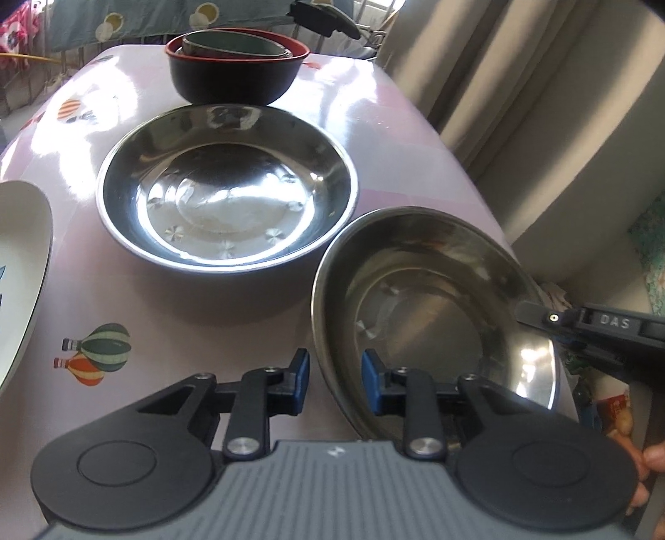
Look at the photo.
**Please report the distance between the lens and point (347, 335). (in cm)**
17.1

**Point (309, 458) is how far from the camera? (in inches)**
2.2

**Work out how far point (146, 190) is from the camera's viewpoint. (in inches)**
7.6

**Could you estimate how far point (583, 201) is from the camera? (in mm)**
627

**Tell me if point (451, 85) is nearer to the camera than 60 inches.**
yes

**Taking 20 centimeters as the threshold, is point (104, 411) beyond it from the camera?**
no

